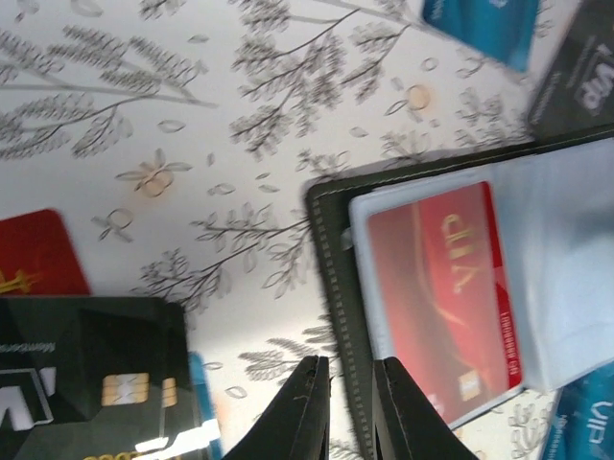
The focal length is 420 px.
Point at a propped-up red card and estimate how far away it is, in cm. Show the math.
Location: (9, 258)
Opposite edges: (12, 218), (13, 295)
Apparent size = sqrt((13 - 12)^2 + (295 - 218)^2) = 77 px
Actual size: about 2.0 cm
Depth = focal length * actual size / apparent size = 420 * 2.0 / 77 = 10.9 cm
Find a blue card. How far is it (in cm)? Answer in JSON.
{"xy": [491, 24], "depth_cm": 16.5}
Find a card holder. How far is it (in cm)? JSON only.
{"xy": [330, 195], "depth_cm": 14.0}
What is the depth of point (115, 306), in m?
0.117
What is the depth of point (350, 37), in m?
0.142
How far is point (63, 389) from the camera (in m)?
0.112
